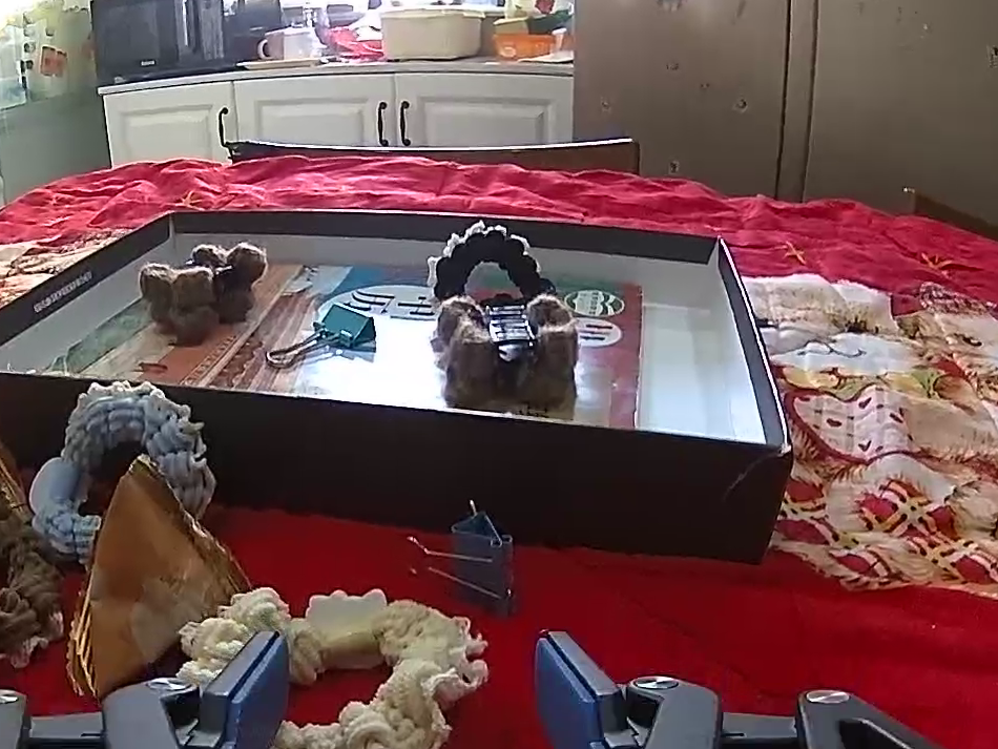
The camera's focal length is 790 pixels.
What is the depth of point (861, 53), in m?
1.096
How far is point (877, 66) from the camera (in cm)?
109.8
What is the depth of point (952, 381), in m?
0.313
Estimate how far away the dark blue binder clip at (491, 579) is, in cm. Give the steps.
True span ≈ 2.6 cm
Opposite edges: (450, 532), (515, 605)
Apparent span = √((515 - 450)² + (605 - 532)²) = 98 px
Depth = focal length × true span / apparent span = 790 × 2.6 / 98 = 21.0 cm
